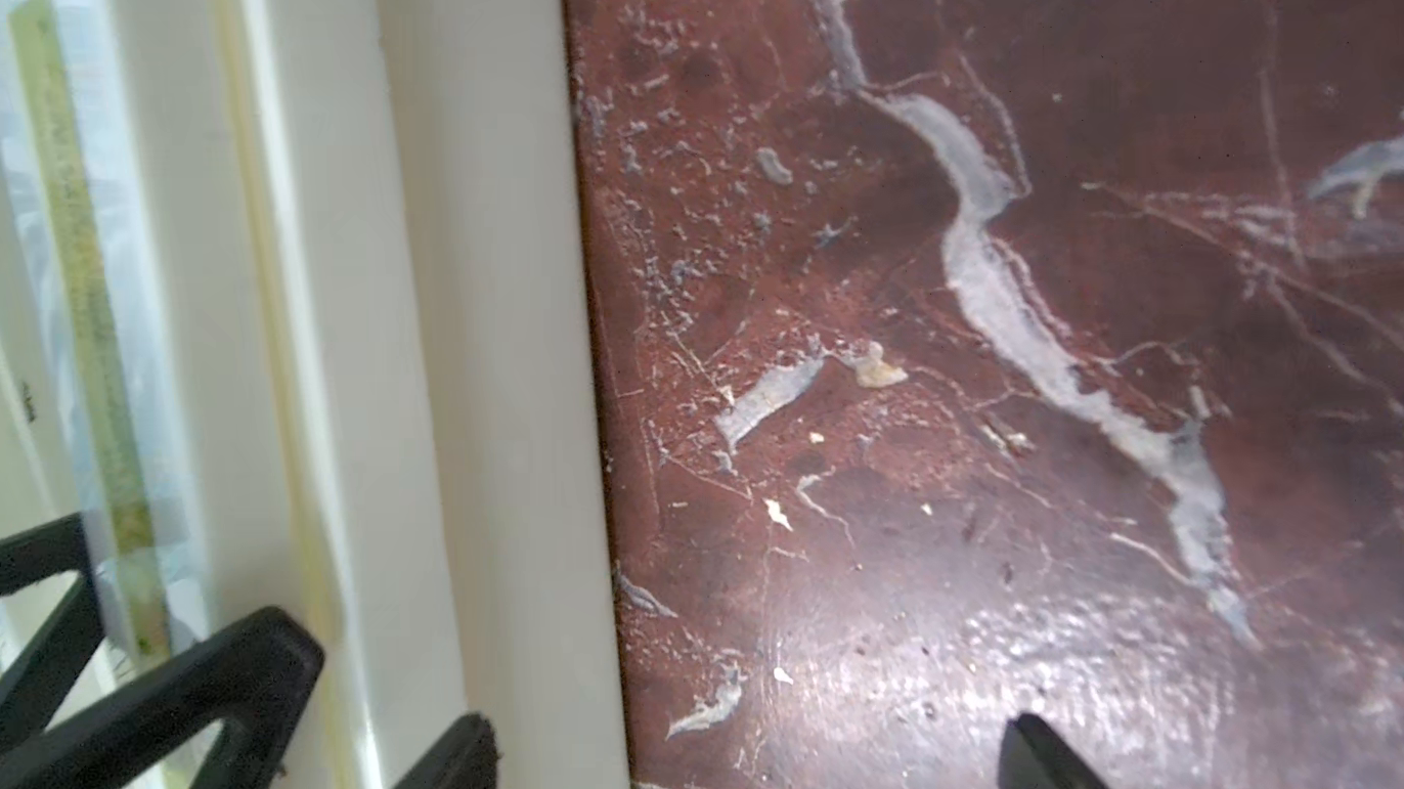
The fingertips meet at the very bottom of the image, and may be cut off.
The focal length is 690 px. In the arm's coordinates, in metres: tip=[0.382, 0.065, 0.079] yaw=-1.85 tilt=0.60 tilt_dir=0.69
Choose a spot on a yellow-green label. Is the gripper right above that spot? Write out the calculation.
Yellow-green label: at (33, 23)
Spot straight below the gripper: (898, 562)
Gap right in the image ≈ -0.126 m
Gap up in the image ≈ 0.099 m
Image right, in the arm's axes = (cos(yaw), sin(yaw)) = (cos(-1.85), sin(-1.85)) = (-0.276, -0.961)
Image up, in the arm's axes = (-sin(yaw), cos(yaw)) = (0.961, -0.276)
Move = gap right · image right + gap up · image up = -0.126 · (-0.276, -0.961) + 0.099 · (0.961, -0.276) = (0.130, 0.094) m
Goal = tip + move = (0.382, 0.065) + (0.130, 0.094) = (0.512, 0.159) m
Length of the move = √(0.130² + 0.094²) = 0.160 m
Lined up (within 0.02 m)? 0.160 ≥ 0.02, so no
